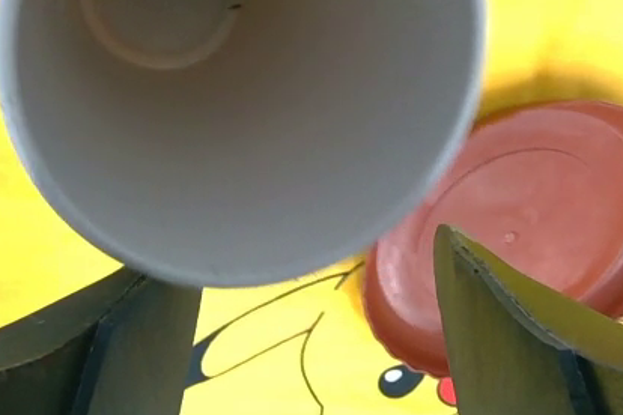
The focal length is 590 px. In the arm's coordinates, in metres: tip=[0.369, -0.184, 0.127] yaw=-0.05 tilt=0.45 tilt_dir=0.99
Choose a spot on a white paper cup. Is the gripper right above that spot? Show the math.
White paper cup: pixel (238, 26)
Going straight down, the gripper lands at: (257, 91)
Offset right in the picture ≈ -0.006 m
Offset up in the picture ≈ 0.028 m
Picture right, in the arm's axes = (cos(yaw), sin(yaw)) = (cos(-0.05), sin(-0.05)) = (0.999, -0.050)
Picture up, in the arm's axes = (-sin(yaw), cos(yaw)) = (0.050, 0.999)
Move = offset right × picture right + offset up × picture up = -0.006 × (0.999, -0.050) + 0.028 × (0.050, 0.999) = (-0.005, 0.028) m
New position = tip + move = (0.369, -0.184) + (-0.005, 0.028) = (0.364, -0.156) m
Length of the move = √((-0.005)² + 0.028²) = 0.028 m
Lined up (within 0.02 m)? 0.028 ≥ 0.02, so no
